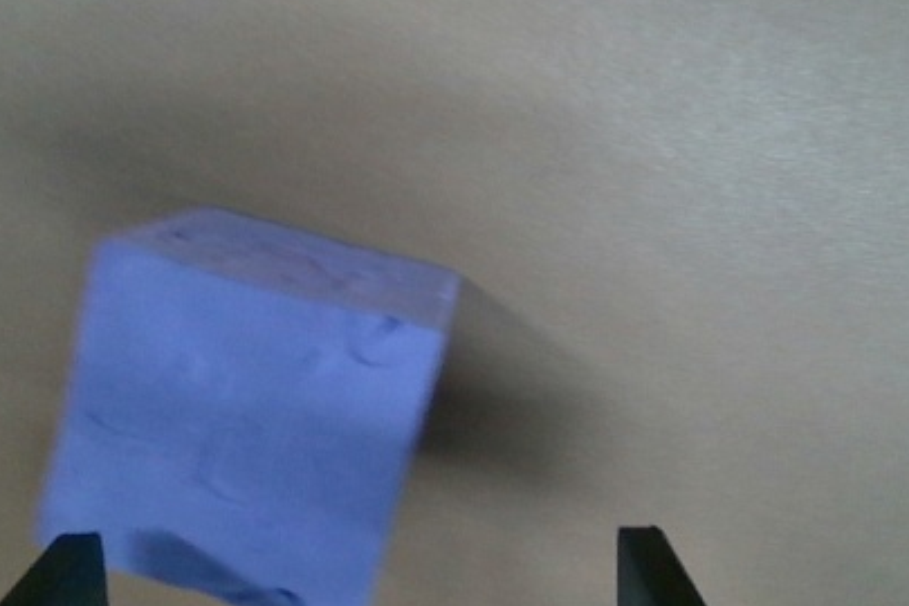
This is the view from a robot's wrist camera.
1. How far do the fingertips need to slide left or right to match up with the purple block seen at <248, 423> in centimeters?
1.9 cm left
2. How far does the camera sit from the purple block seen at <248, 423> in centimeters?
15.1 cm
3. What up/down adjustment of the end effector, in its own frame, centers it on the purple block seen at <248, 423> in centimeters?
2.6 cm up
